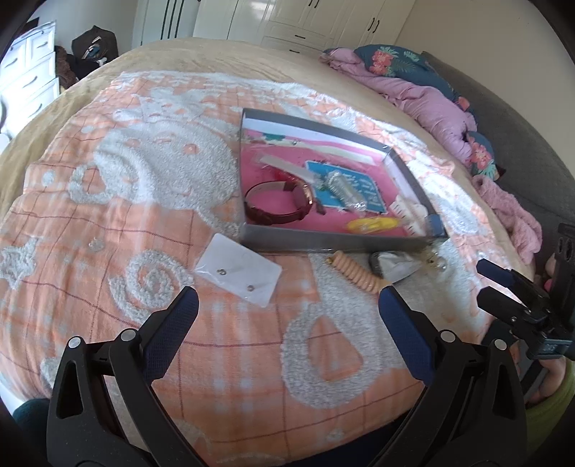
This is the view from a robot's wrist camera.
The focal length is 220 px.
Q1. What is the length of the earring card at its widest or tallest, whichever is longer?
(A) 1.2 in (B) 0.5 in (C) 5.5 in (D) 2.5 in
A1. D

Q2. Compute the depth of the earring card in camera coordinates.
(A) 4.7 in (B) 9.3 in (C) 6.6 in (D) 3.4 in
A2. C

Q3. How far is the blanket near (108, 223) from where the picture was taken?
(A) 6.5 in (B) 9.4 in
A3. A

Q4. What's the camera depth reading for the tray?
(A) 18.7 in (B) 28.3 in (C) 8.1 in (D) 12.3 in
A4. C

